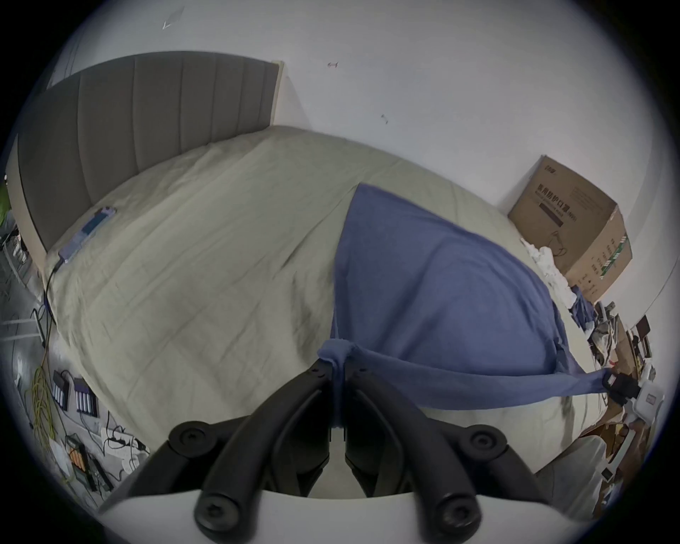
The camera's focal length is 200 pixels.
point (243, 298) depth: 18.8 centimeters
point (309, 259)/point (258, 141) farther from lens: Point (258, 141)
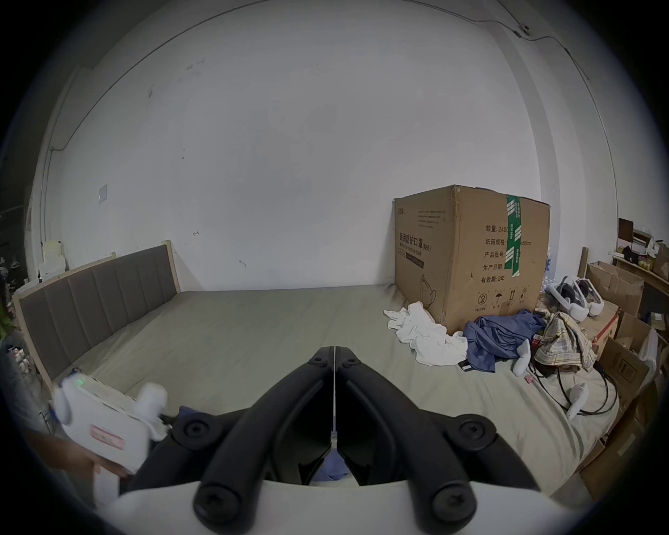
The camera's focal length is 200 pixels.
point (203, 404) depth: 34.4 centimeters
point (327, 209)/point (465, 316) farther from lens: Point (327, 209)
